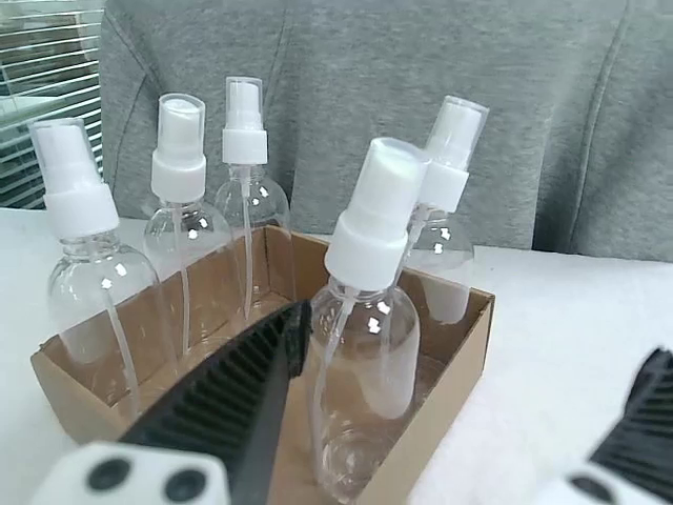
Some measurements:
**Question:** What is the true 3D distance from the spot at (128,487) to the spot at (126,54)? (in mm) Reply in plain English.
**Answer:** Roughly 394 mm.

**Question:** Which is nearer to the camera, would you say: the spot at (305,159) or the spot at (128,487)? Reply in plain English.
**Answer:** It looks like the spot at (128,487) is nearer.

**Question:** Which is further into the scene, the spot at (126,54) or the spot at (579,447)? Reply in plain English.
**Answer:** The spot at (126,54), by depth.

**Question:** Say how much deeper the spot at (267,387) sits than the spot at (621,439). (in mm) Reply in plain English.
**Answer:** Estimated 25 mm.

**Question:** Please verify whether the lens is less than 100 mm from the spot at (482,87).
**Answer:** No

